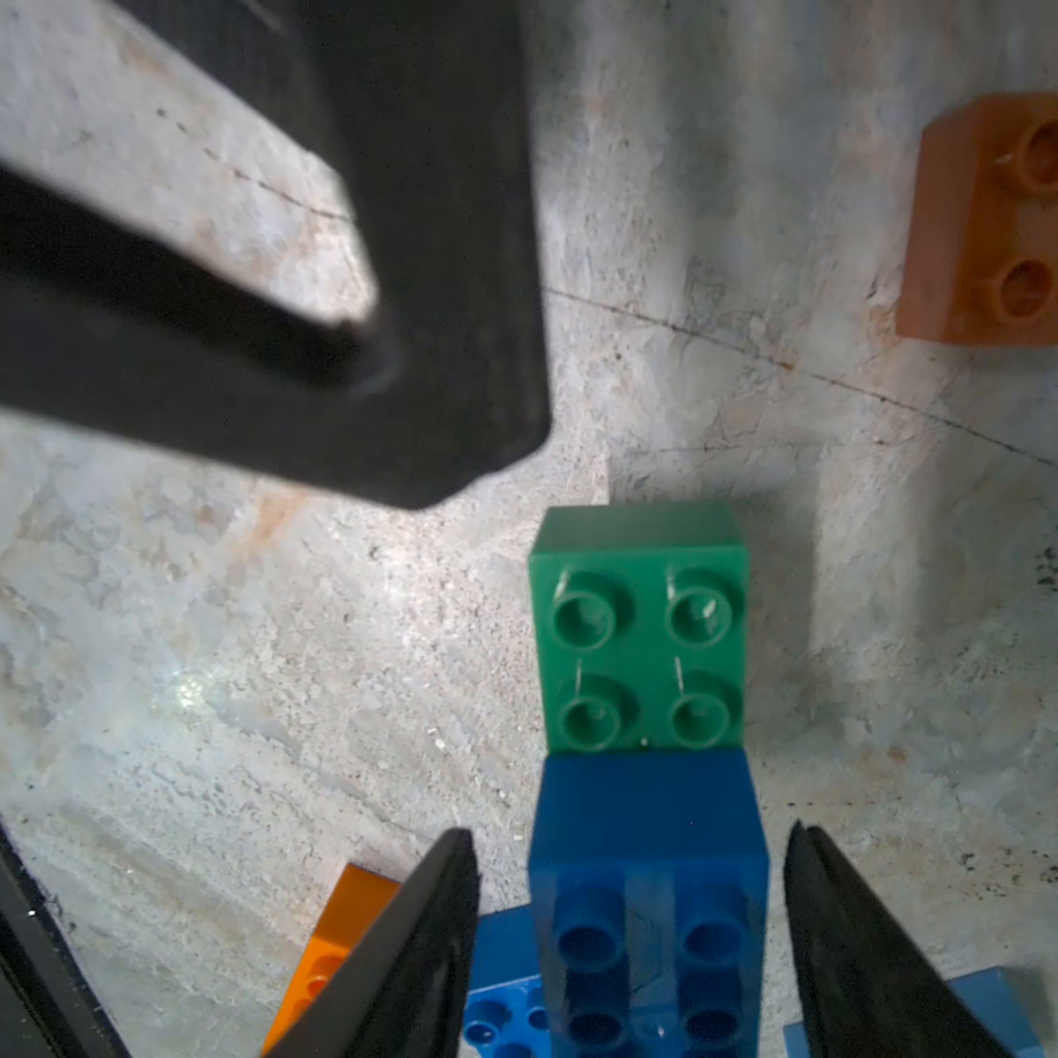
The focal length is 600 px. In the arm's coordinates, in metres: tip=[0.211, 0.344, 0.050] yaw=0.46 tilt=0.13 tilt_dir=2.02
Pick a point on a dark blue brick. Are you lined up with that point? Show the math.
Dark blue brick: at (651, 881)
Spot straight below the gripper: (617, 863)
Error right in the picture ≈ 0.004 m
Error up in the picture ≈ 0.013 m, ignoring height (the point only appears below the landing spot because of the viewpoint)
Picture right, in the arm's axes = (cos(yaw), sin(yaw)) = (cos(0.46), sin(0.46)) = (0.896, 0.444)
Picture up, in the arm's axes = (-sin(yaw), cos(yaw)) = (-0.444, 0.896)
Move = error right × picture right + error up × picture up = 0.004 × (0.896, 0.444) + 0.013 × (-0.444, 0.896) = (-0.002, 0.013) m
New position = tip + move = (0.211, 0.344) + (-0.002, 0.013) = (0.209, 0.357) m
Length of the move = √((-0.002)² + 0.013²) = 0.013 m
Lined up (within 0.02 m)? 0.013 < 0.02, so yes
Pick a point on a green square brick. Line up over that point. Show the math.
Green square brick: at (637, 632)
Spot straight below the gripper: (617, 863)
Error right in the picture ≈ 0.003 m
Error up in the picture ≈ 0.037 m
Picture right, in the arm's axes = (cos(yaw), sin(yaw)) = (cos(0.46), sin(0.46)) = (0.896, 0.444)
Picture up, in the arm's axes = (-sin(yaw), cos(yaw)) = (-0.444, 0.896)
Move = error right × picture right + error up × picture up = 0.003 × (0.896, 0.444) + 0.037 × (-0.444, 0.896) = (-0.014, 0.034) m
New position = tip + move = (0.211, 0.344) + (-0.014, 0.034) = (0.197, 0.378) m
Length of the move = √((-0.014)² + 0.034²) = 0.037 m
Lined up before the move (within 0.02 m)? 0.037 ≥ 0.02, so no
